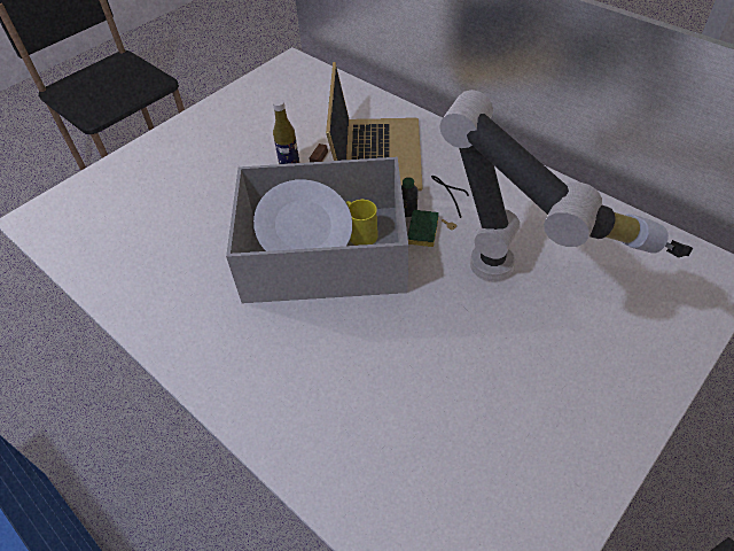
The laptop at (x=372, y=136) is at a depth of one hundred eighty-three centimetres.
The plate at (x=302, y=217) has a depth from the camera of one hundred forty-nine centimetres.
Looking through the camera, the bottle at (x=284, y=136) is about one hundred sixty-four centimetres away.
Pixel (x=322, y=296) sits one hundred forty-six centimetres from the camera.
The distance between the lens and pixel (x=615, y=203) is one hundred sixty-two centimetres.
